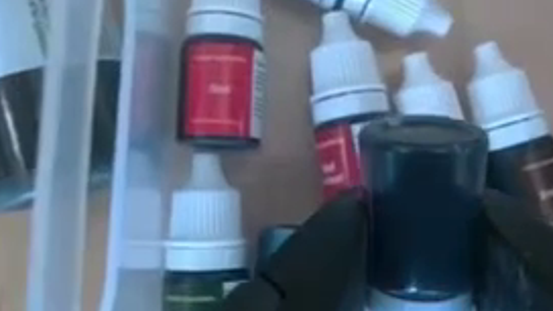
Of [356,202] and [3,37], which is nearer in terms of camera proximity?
[356,202]

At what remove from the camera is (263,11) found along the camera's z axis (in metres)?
0.16

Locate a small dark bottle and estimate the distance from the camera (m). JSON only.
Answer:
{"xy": [417, 234], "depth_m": 0.093}

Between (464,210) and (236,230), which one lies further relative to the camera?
(236,230)

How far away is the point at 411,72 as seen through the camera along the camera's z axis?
5.98 inches

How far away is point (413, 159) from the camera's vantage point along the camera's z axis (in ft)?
0.29

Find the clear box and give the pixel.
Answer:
[88, 86]

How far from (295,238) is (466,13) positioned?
0.10m

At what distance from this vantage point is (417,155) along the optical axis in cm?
8.9

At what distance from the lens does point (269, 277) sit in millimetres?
76

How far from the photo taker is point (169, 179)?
15.7cm

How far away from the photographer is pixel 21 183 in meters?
0.13

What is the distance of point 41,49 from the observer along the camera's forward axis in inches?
5.04

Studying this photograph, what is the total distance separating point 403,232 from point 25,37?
0.263 feet

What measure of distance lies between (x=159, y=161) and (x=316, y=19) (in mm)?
52

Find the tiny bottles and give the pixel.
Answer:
(348, 112)

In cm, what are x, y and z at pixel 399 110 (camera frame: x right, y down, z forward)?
(2.9, -1.0, 15.2)

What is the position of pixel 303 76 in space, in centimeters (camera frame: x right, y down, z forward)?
(0.7, -2.0, 16.3)

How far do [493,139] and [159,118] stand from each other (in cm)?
7.7

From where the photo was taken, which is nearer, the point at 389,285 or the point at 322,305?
the point at 322,305
